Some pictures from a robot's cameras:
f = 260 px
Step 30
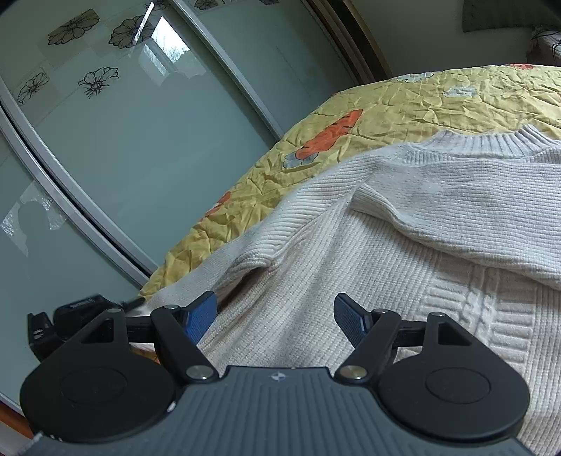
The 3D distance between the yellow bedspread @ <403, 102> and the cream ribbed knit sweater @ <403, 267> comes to 16 in.
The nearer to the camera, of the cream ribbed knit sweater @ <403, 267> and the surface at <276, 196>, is the cream ribbed knit sweater @ <403, 267>.
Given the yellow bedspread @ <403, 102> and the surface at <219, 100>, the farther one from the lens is the surface at <219, 100>.
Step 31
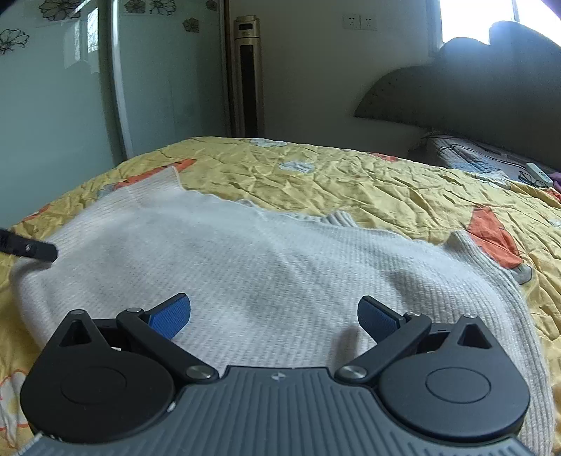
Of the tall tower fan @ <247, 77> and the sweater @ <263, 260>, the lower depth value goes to the sweater.
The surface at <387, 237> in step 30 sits 9 in from the camera.
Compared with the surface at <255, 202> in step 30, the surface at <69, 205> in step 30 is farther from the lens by 5 in.
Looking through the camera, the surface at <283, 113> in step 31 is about 53 in away.
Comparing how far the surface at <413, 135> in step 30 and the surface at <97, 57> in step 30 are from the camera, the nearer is the surface at <413, 135> in step 30.
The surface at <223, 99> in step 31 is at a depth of 55 in.
